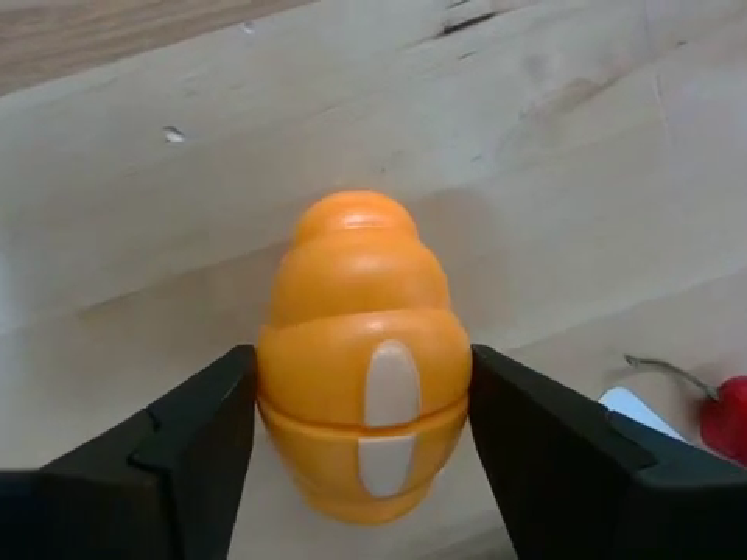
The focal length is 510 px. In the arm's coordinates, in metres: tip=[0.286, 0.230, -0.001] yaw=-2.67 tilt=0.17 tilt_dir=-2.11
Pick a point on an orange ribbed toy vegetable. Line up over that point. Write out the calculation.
Orange ribbed toy vegetable: at (363, 343)
Spot straight below the gripper: (370, 372)
Gap right in the image ≈ -0.005 m
Gap up in the image ≈ 0.014 m
Image right, in the arm's axes = (cos(yaw), sin(yaw)) = (cos(-2.67), sin(-2.67)) = (-0.891, -0.454)
Image up, in the arm's axes = (-sin(yaw), cos(yaw)) = (0.454, -0.891)
Move = gap right × image right + gap up × image up = -0.005 × (-0.891, -0.454) + 0.014 × (0.454, -0.891) = (0.011, -0.010) m
New position = tip + move = (0.286, 0.230) + (0.011, -0.010) = (0.297, 0.220) m
Distance to move = √(0.011² + (-0.010)²) = 0.015 m
Lined up to begin with (within 0.02 m)? 0.015 < 0.02, so yes
